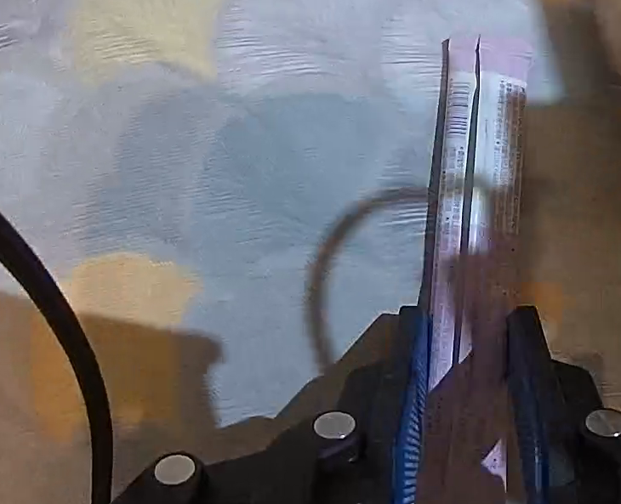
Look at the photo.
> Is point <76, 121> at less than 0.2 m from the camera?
Yes
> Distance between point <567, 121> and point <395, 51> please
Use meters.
Point <567, 121> and point <395, 51> are 0.054 m apart.
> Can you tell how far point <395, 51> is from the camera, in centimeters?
Point <395, 51> lies at roughly 14.0 cm from the camera.
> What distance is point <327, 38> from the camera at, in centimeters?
The distance from the camera to point <327, 38> is 14.1 cm.
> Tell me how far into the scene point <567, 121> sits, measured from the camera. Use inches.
The camera is separated from point <567, 121> by 5.3 in.
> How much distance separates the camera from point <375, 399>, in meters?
The camera is separated from point <375, 399> by 0.088 m.
